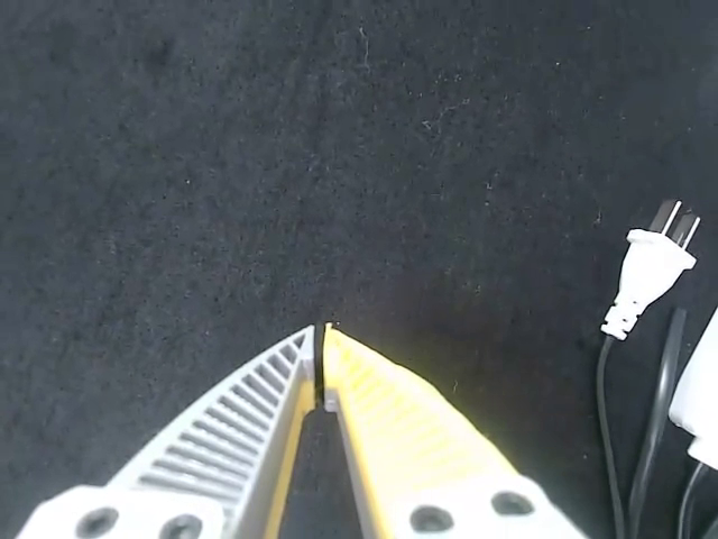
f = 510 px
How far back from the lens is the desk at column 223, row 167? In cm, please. 18.5
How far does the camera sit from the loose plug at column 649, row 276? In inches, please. 7.1
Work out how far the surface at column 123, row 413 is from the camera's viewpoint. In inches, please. 6.7
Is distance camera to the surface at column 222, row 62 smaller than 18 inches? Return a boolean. true
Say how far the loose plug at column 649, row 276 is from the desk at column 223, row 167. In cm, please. 15.6
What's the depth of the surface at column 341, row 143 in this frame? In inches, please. 7.4
